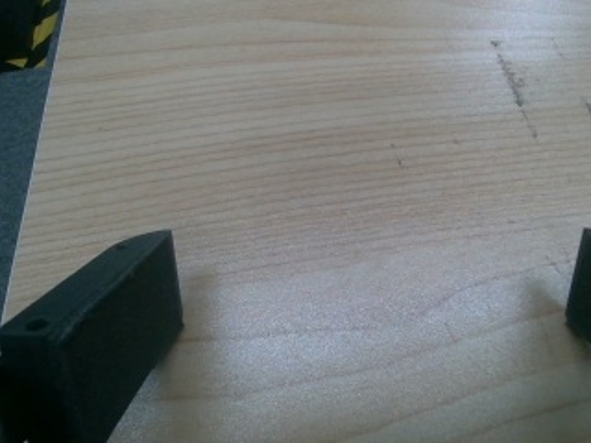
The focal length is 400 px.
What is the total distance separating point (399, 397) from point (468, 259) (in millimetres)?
38

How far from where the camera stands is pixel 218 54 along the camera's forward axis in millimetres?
141

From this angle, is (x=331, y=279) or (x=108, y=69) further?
(x=108, y=69)

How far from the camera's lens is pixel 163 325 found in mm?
81

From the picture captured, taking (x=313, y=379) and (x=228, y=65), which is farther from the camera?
(x=228, y=65)

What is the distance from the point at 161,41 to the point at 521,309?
5.63 inches

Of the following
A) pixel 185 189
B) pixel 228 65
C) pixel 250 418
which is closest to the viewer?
pixel 250 418

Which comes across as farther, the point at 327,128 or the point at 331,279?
the point at 327,128

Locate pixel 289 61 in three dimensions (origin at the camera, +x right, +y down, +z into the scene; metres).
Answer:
(-0.002, -0.054, 0.136)

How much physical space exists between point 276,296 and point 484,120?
0.270 feet

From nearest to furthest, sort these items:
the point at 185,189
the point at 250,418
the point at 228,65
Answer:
the point at 250,418
the point at 185,189
the point at 228,65

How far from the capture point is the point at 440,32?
0.450 ft

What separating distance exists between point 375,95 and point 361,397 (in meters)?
0.090

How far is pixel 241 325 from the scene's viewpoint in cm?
9.8

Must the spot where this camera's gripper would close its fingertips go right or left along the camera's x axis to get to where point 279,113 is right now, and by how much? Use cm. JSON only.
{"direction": "left", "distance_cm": 2.5}

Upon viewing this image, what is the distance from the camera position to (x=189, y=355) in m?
0.096

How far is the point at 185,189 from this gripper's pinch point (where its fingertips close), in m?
0.054

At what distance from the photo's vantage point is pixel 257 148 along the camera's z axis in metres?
0.121

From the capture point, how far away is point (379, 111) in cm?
12.4

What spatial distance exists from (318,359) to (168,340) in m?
0.033

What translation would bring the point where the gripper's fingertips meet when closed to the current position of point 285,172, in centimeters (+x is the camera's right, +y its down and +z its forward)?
(-2.3, -2.1, 0.4)

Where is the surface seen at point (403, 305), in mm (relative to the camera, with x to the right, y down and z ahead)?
(27, 21, 96)

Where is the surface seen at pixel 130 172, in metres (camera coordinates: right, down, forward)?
(-0.048, -0.014, 0.121)

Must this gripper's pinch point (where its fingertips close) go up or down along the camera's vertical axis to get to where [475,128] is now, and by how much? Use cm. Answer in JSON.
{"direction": "up", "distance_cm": 3.6}

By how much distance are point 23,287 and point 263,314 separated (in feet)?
0.201

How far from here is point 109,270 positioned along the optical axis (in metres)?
0.072

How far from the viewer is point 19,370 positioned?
5.8cm
